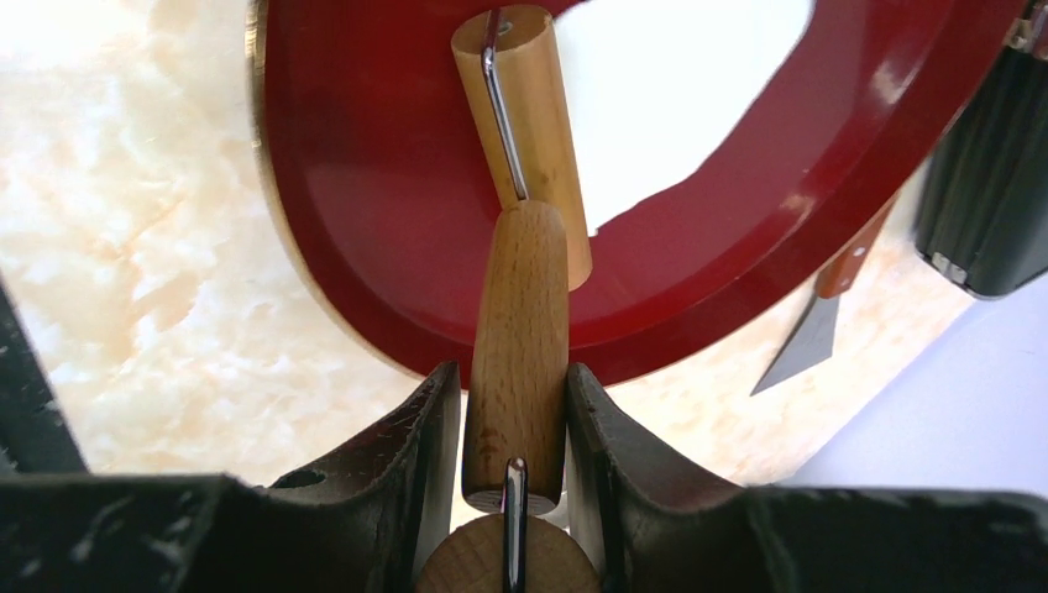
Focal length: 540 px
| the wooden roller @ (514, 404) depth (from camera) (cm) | 12.5 |
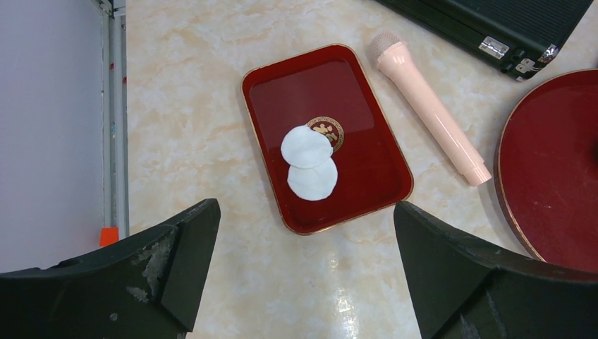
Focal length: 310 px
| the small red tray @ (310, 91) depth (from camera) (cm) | 43.0 |
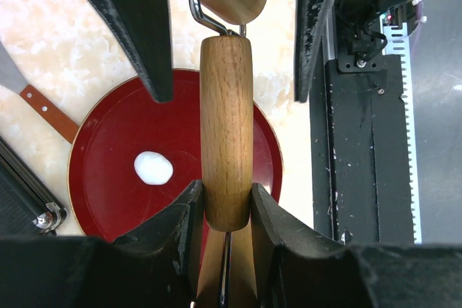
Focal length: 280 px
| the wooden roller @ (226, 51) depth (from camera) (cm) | 11.6 |
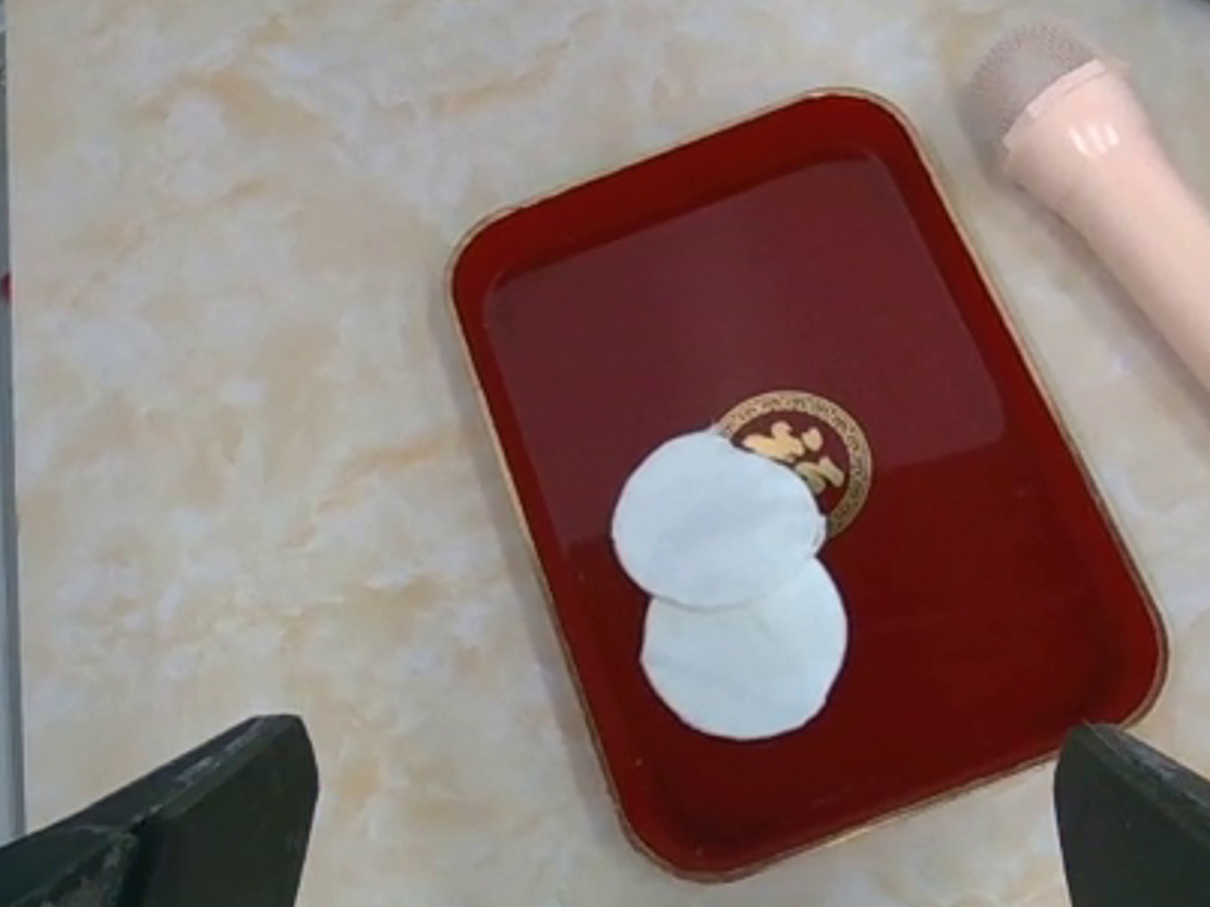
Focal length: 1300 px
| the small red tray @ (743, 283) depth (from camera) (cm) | 44.5 |
